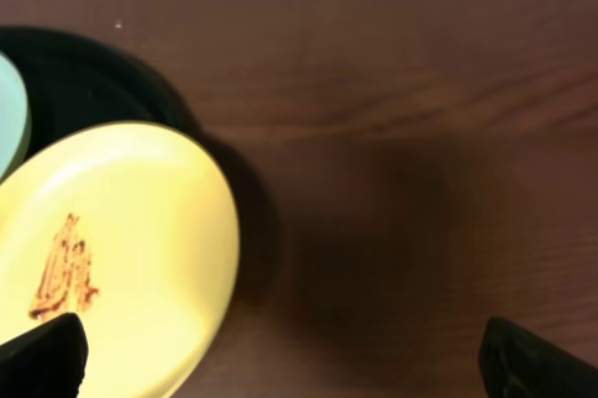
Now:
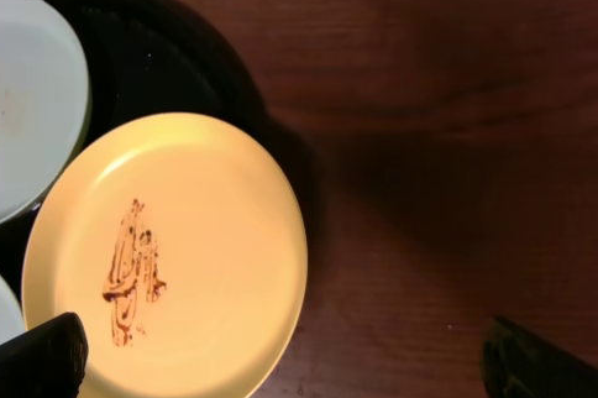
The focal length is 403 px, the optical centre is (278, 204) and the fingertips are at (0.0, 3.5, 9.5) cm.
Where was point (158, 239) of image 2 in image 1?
[92, 247]
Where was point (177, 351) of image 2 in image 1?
[108, 360]
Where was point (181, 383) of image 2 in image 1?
[112, 391]
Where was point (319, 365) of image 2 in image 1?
[266, 364]
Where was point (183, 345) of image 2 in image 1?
[115, 352]
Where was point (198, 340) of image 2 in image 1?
[132, 344]
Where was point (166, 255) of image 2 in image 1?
[99, 263]
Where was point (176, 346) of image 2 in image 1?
[107, 355]
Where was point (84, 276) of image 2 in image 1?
[10, 295]
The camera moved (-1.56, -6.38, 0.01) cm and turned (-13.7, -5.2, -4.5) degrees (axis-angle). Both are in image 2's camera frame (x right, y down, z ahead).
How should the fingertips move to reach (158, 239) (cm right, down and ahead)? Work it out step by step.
Same point in image 1: (92, 247)
Lens distortion: small
Corrected for the turn = (92, 247) rotated by (13.7, 5.2, 4.5) degrees = (135, 137)
Parallax in y = 137 - 239 = -102 px
Pixels from centre = 137 - 204 = -67 px
Depth = (focal length · move down - pixels from centre · move ahead) / parallax = (403 · (-6.38) - (-67) · 0.01) / (-102) = (-2571.14 - (-0.67)) / (-102) = -2570.47 / (-102) = 25.2 cm
Right of the camera = (x - centre x) · depth / focal length = (158 - 278) · 25.2 / 403 = -7.5 cm
Down from the camera = (y - centre y) · depth / focal length = (239 - 204) · 25.2 / 403 = 2.2 cm
From the fingertips = (right, down, depth) - fingertips = (-7.5, 2.2, 25.2) - (0.0, 3.5, 9.5) = (-7.5, -1.3, 15.7) cm
Between the fingers? no
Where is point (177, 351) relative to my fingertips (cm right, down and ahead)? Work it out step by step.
Same point in image 1: (108, 360)
Lens distortion: small
Corrected for the turn = (108, 360) rotated by (13.7, 5.2, 4.5) degrees = (151, 243)
Parallax in y = 243 - 351 = -108 px
Pixels from centre = 243 - 204 = 39 px
Depth = (focal length · move down - pixels from centre · move ahead) / parallax = (403 · (-6.38) - 39 · 0.01) / (-108) = (-2571.14 - 0.39) / (-108) = -2571.53 / (-108) = 23.8 cm
Right of the camera = (x - centre x) · depth / focal length = (177 - 278) · 23.8 / 403 = -6.0 cm
Down from the camera = (y - centre y) · depth / focal length = (351 - 204) · 23.8 / 403 = 8.7 cm
From the fingertips = (right, down, depth) - fingertips = (-6.0, 8.7, 23.8) - (0.0, 3.5, 9.5) = (-6.0, 5.2, 14.3) cm
Between the fingers? no
